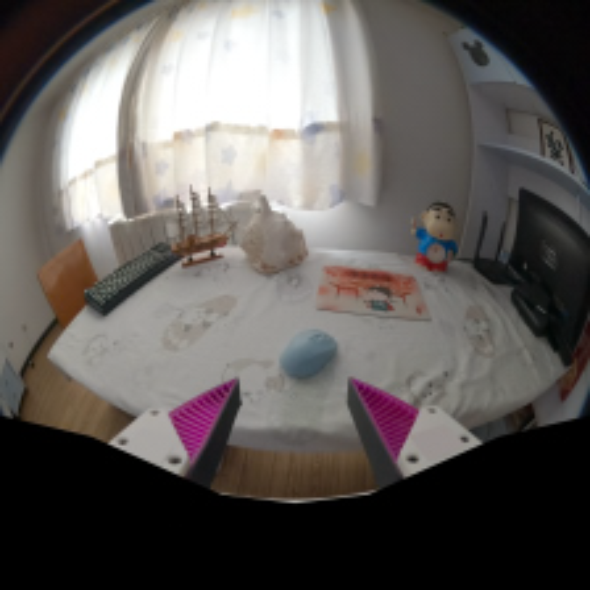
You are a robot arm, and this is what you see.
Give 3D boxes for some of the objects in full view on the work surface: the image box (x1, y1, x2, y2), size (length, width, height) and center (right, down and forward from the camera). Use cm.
- blue computer mouse: [279, 329, 337, 379]; [8.9, 5.5, 3.7]; [2.1, 9.3, 34.7] cm

